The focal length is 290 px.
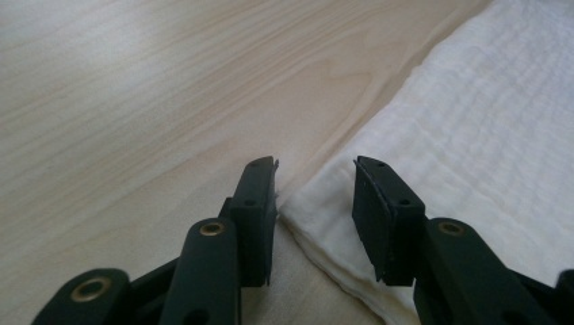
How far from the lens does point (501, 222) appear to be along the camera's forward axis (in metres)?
0.124

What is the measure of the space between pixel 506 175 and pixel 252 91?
0.127 metres

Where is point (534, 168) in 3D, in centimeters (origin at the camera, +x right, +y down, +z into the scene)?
(12.0, 0.3, 14.1)

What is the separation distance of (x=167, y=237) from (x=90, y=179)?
3.8 cm

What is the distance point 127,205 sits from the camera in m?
0.107

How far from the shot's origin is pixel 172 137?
12.4cm

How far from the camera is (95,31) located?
149 mm

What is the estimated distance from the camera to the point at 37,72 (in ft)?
0.430

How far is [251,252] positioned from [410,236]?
39 millimetres

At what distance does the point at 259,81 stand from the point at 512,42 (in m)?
0.174

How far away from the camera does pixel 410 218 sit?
7.0 centimetres

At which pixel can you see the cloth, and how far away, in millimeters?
[475,155], 139 millimeters

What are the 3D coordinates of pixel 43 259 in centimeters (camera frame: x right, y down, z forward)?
(-7.9, 3.1, 9.4)

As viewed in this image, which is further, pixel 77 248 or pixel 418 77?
pixel 418 77

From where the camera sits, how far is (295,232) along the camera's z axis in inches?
4.23

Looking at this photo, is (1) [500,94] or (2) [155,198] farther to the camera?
(1) [500,94]

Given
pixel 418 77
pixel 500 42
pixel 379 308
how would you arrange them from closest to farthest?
pixel 379 308 < pixel 418 77 < pixel 500 42

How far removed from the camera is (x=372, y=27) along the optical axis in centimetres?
18.4
